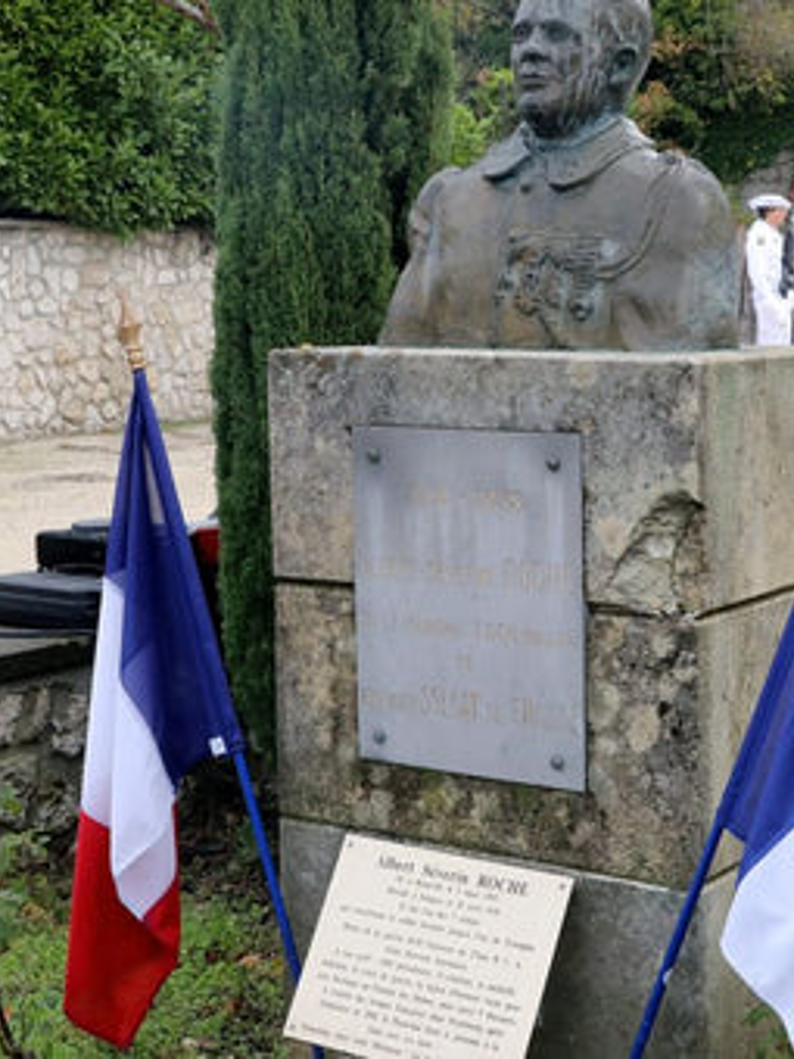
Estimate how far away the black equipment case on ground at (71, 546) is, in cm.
636.3
